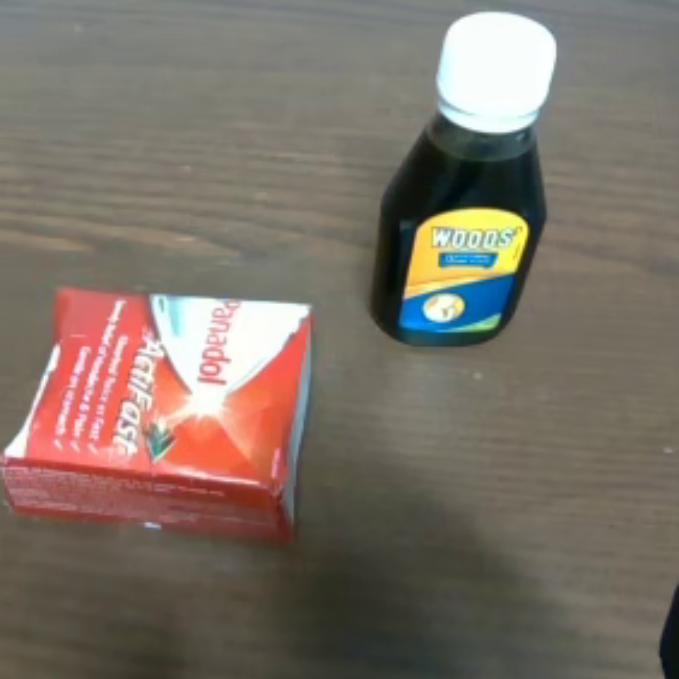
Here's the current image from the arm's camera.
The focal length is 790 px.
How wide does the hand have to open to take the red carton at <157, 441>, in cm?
7.8 cm.

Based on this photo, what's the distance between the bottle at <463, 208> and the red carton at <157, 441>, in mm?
113 mm.

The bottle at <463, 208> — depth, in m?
0.234 m.

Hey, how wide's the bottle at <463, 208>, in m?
0.044 m.

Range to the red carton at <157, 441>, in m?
0.219 m.

